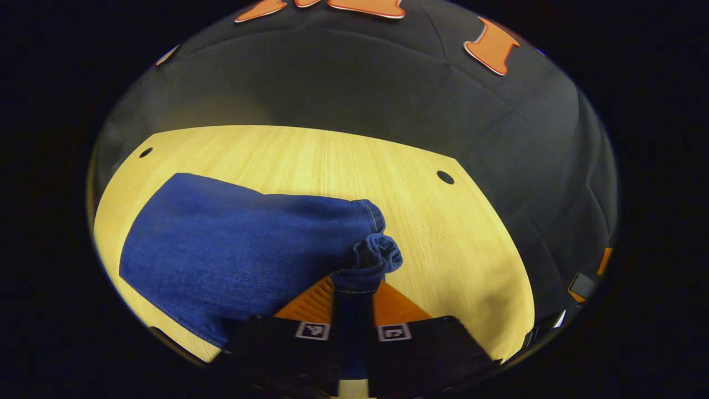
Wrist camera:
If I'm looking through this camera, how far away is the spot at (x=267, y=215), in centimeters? Around 19.9 cm.
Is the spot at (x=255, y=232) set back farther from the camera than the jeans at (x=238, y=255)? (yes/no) yes
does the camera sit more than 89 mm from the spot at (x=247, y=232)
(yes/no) yes
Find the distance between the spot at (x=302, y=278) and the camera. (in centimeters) The spot at (x=302, y=278) sits about 15.5 cm away.
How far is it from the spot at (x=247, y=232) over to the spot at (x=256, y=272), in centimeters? Roughly 5.5 cm in a straight line.
